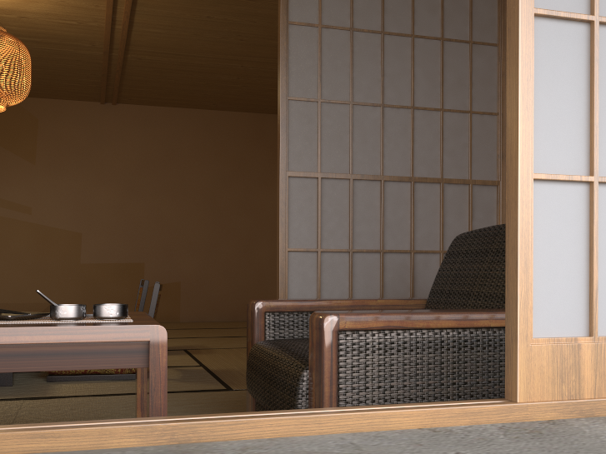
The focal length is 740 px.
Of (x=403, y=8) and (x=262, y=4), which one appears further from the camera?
(x=262, y=4)

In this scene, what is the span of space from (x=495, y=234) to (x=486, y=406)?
1.14 m

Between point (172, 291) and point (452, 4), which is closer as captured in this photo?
point (452, 4)

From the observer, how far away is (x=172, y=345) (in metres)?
6.02

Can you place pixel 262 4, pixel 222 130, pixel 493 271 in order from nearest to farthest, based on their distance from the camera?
pixel 493 271 → pixel 262 4 → pixel 222 130

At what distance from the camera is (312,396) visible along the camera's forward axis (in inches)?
68.5

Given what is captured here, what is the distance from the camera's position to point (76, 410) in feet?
10.7

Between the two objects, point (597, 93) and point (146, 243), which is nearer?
point (597, 93)

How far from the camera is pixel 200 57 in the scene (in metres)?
6.68

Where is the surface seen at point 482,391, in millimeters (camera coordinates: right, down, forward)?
(436, 399, 1769)

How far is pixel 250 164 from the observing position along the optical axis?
8.92m

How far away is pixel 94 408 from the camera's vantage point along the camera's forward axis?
3.30 m

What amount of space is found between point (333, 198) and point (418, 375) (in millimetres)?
1522

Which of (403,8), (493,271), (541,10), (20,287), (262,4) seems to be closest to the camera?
(541,10)

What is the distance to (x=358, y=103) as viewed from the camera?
2983 mm

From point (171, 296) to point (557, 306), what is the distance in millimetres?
5898

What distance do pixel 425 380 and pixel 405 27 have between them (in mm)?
2695

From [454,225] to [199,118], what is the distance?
18.5ft

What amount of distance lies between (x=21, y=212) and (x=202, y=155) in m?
2.10

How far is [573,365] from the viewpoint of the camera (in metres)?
1.27

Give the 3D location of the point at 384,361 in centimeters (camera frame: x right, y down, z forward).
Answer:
(19, 31, 170)

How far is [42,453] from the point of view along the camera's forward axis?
3.31 ft

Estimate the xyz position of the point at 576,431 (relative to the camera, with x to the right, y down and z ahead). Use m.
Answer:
(0.43, 0.32, 1.15)
